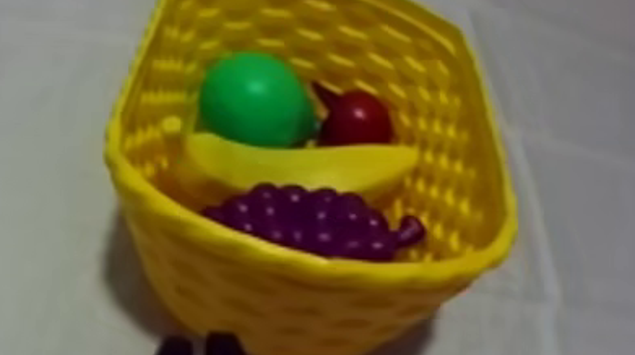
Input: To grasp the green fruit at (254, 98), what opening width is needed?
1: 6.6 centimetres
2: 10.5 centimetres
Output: 1: 6.6 centimetres
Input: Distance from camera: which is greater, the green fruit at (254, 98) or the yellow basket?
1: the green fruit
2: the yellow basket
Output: 1: the green fruit
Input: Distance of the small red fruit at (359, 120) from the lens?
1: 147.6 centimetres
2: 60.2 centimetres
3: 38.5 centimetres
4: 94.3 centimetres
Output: 3: 38.5 centimetres
